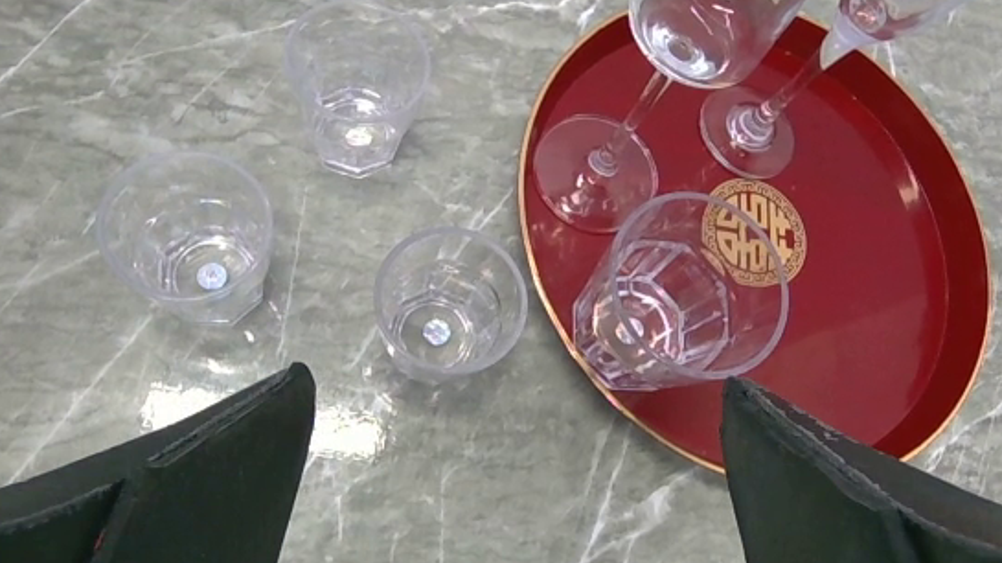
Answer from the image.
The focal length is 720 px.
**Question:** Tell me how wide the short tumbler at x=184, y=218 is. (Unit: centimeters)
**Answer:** 7.7

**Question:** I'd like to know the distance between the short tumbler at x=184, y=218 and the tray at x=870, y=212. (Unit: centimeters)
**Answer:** 40.2

